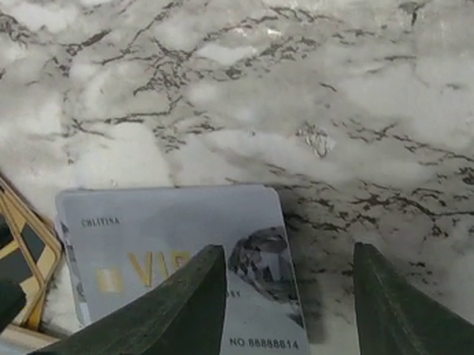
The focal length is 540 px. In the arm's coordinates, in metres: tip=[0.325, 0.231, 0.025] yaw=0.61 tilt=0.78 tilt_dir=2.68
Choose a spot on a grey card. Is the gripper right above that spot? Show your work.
Grey card: pixel (129, 239)
Spot straight below the gripper: (307, 246)
Error right in the picture ≈ -0.063 m
Error up in the picture ≈ -0.003 m
Picture right, in the arm's axes = (cos(yaw), sin(yaw)) = (cos(0.61), sin(0.61)) = (0.820, 0.573)
Picture up, in the arm's axes = (-sin(yaw), cos(yaw)) = (-0.573, 0.820)
Move = error right × picture right + error up × picture up = -0.063 × (0.820, 0.573) + (-0.003) × (-0.573, 0.820) = (-0.050, -0.039) m
Target = tip + move = (0.325, 0.231) + (-0.050, -0.039) = (0.275, 0.192) m
Length of the move = √((-0.050)² + (-0.039)²) = 0.063 m
Lined up (within 0.02 m)? 0.063 ≥ 0.02, so no
